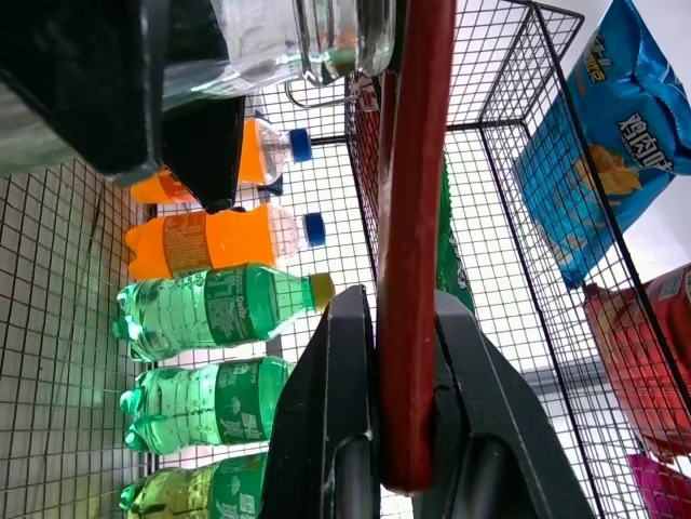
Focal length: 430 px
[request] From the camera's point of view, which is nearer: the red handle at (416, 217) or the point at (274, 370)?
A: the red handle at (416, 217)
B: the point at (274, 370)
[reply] A
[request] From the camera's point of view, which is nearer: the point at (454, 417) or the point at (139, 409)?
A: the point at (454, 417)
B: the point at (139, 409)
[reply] A
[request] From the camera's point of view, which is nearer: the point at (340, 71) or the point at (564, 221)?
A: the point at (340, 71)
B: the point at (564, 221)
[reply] A
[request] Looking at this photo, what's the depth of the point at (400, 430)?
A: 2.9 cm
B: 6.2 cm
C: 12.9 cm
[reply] B
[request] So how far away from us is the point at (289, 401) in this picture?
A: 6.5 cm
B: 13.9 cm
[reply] A
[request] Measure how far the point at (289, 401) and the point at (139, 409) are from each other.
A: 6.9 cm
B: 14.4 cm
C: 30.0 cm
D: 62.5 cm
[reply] C
